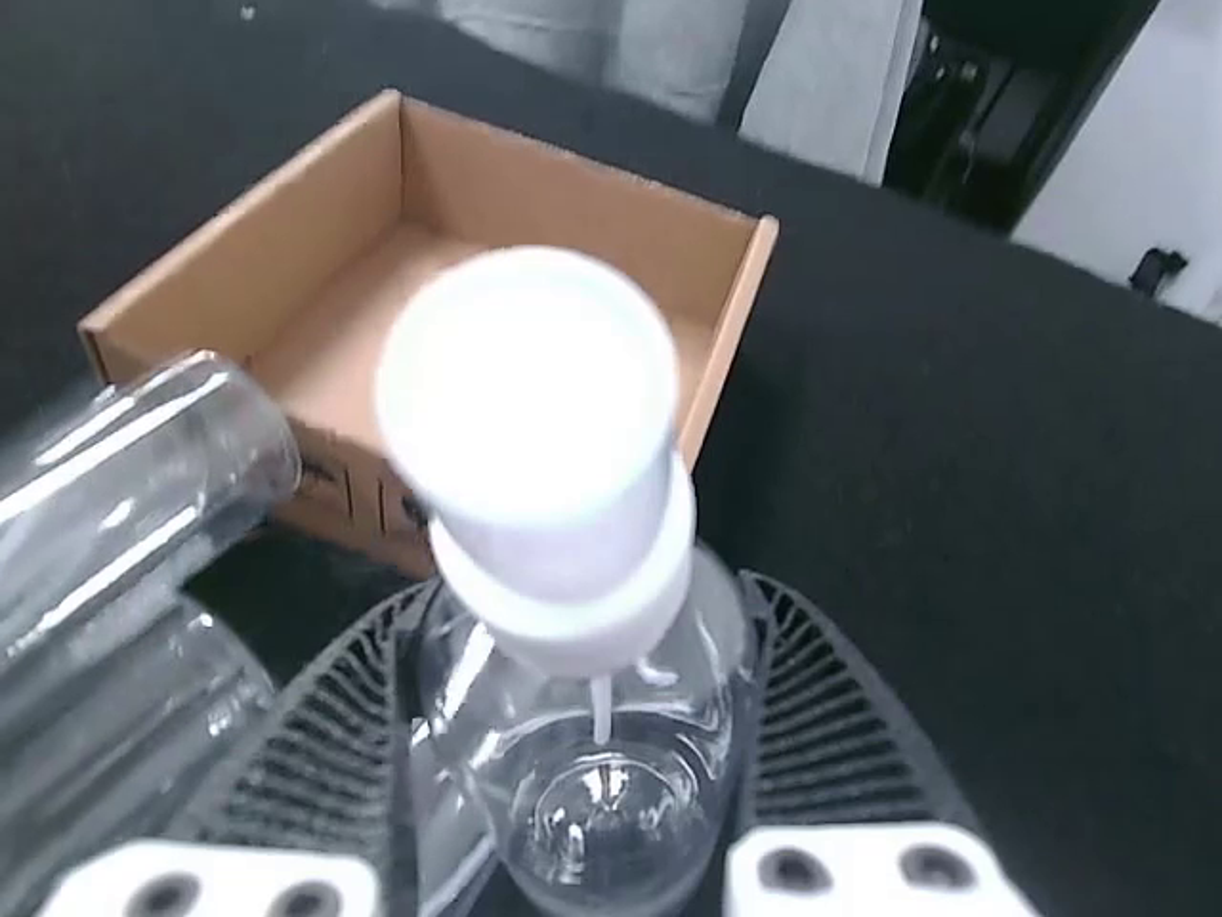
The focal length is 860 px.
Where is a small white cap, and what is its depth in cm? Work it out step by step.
Pixel: (527, 392)
Edges: (412, 484), (674, 408)
Apparent size = sqrt((674 - 412)^2 + (484 - 408)^2) = 273 px
Real size ≈ 2.3 cm
Depth = focal length * real size / apparent size = 860 * 2.3 / 273 = 7.2 cm
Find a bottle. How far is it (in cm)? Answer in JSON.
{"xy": [587, 639], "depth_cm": 9.4}
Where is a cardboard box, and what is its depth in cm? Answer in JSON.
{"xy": [291, 285], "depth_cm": 30.8}
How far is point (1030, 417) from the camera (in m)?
0.344
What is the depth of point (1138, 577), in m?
0.294
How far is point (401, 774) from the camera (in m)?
0.096
